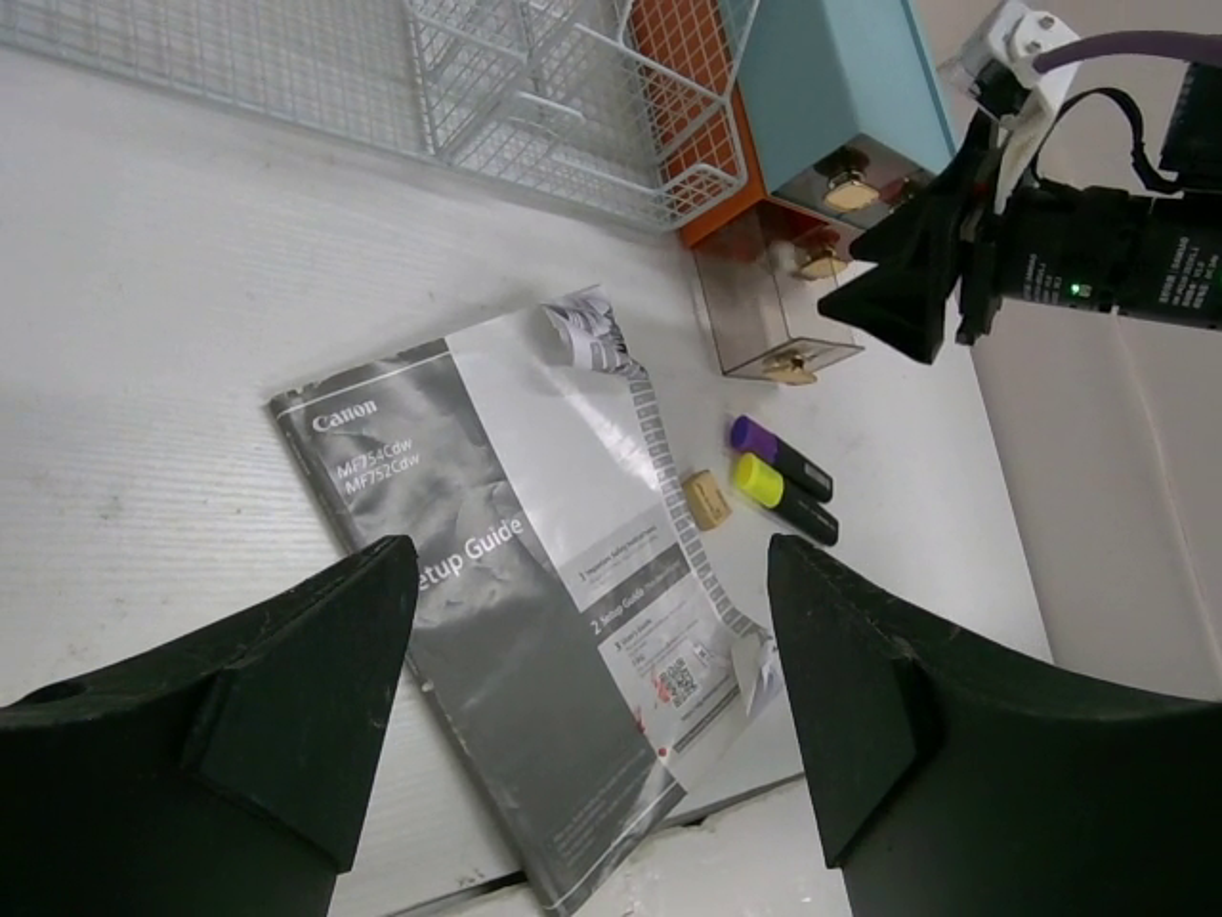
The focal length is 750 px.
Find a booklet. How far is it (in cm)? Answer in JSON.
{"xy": [516, 593], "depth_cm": 35.4}
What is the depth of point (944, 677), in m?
0.075
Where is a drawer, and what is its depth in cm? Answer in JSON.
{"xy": [764, 316], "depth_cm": 54.5}
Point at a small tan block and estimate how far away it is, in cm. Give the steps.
Location: (709, 503)
Endpoints: (692, 473), (718, 526)
Span in the image = √((718 - 692)² + (526 - 473)²) = 59 px
True span ≈ 3.7 cm
Depth = focal length × true span / span in the image = 750 × 3.7 / 59 = 47.0 cm
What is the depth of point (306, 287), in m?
0.339
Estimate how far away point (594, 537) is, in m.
0.391
